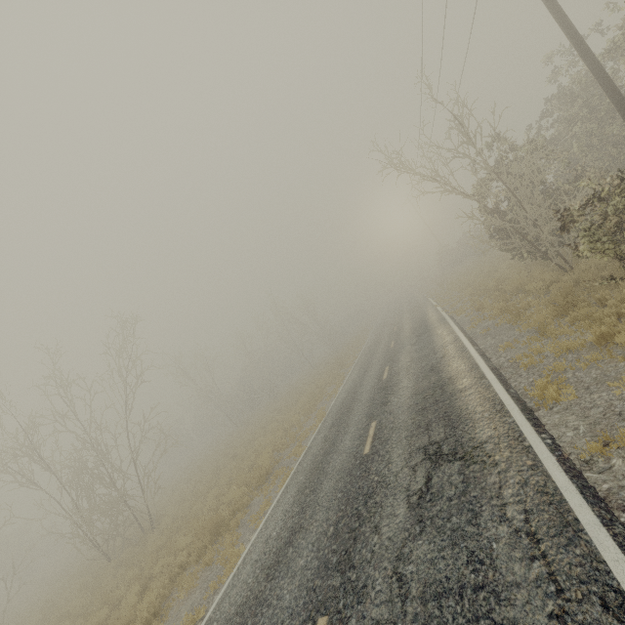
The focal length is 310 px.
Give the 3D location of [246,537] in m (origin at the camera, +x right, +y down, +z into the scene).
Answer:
(-1.92, 6.56, 9.10)

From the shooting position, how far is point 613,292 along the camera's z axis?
27.2 ft

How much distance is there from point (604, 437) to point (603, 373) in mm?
1863

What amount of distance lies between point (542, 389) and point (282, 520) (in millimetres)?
6809

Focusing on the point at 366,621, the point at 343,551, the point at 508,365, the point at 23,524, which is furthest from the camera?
the point at 23,524

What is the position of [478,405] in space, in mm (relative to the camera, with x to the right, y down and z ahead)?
(3702, 2086, 6988)

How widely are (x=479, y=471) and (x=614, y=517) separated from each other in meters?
1.82

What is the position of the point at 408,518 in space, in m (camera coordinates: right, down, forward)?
(1.57, 3.36, 5.11)

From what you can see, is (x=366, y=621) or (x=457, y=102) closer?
(x=366, y=621)

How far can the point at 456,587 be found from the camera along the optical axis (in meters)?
3.63

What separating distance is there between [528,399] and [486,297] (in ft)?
36.5

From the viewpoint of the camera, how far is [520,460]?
4809 mm

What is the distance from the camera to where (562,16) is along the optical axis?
29.0 ft

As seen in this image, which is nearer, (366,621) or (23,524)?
(366,621)

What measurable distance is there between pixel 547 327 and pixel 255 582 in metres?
9.53

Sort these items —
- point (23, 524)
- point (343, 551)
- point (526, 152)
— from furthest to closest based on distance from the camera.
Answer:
point (23, 524) → point (526, 152) → point (343, 551)

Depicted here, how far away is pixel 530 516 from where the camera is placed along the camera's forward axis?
3.89 m

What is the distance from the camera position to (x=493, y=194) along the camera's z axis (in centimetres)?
1188

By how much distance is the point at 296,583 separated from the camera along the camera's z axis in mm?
5438

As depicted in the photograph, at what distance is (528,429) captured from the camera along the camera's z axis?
5.34 m

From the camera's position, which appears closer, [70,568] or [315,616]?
[315,616]
